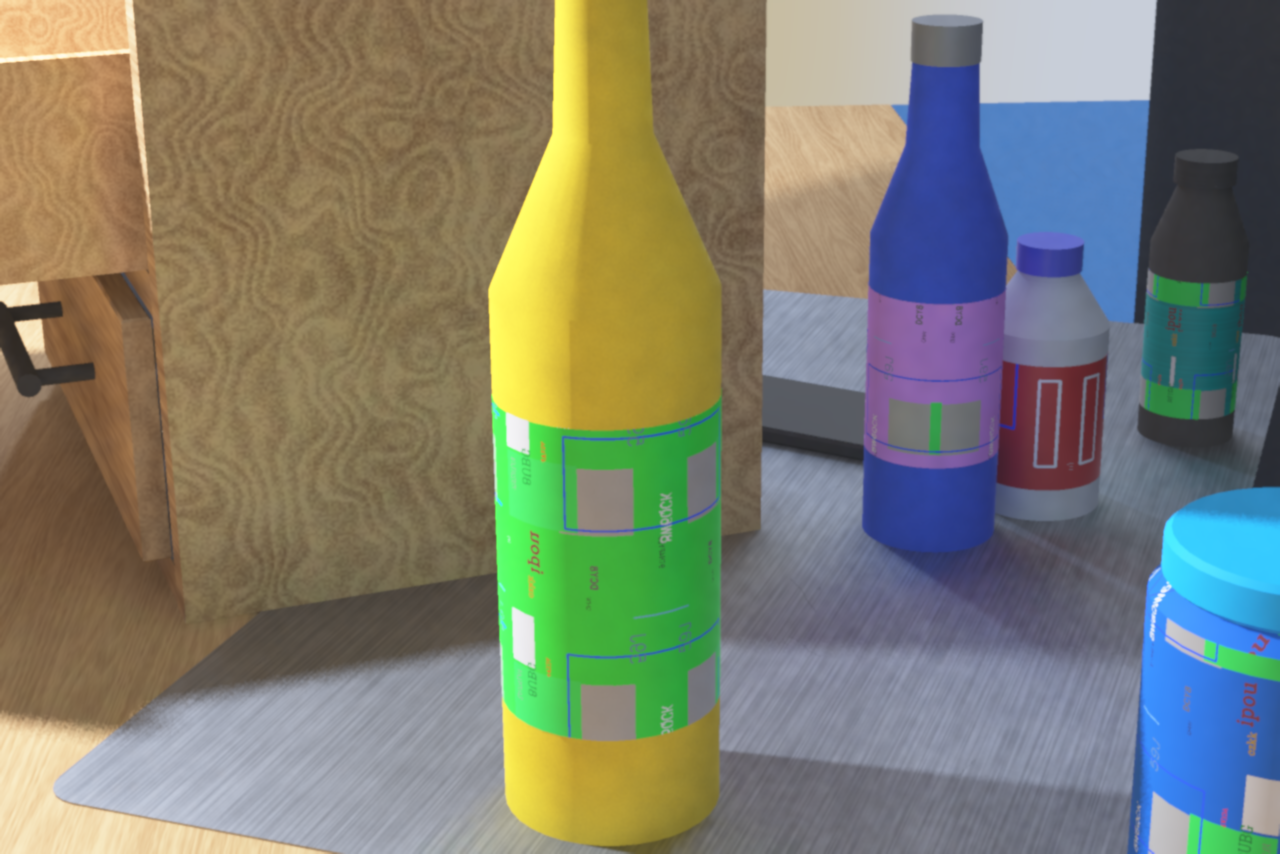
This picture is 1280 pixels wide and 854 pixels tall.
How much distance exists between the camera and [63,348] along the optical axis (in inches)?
43.80

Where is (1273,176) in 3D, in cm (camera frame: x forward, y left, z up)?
(160.6, -46.0, 18.2)

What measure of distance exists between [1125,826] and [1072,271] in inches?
12.35

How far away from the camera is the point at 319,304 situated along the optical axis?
89.8 cm

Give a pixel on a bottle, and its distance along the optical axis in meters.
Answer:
(1051,384), 0.994 meters

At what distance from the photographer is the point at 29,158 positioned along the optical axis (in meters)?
0.865

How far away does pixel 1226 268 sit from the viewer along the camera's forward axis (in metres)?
1.075

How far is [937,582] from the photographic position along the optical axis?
0.953 metres

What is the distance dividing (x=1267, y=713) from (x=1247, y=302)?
109.7cm

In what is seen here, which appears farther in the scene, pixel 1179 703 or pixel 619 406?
pixel 619 406

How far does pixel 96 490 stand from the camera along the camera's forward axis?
3.497ft

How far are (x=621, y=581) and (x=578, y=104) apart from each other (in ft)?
0.504

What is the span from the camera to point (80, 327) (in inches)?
40.61

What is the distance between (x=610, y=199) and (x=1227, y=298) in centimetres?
49.2

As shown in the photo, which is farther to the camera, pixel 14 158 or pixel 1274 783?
pixel 14 158

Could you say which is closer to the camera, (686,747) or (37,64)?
(686,747)

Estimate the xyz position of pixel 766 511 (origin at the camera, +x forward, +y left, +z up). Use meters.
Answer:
(1.031, -0.059, -0.039)

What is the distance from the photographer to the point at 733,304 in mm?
969
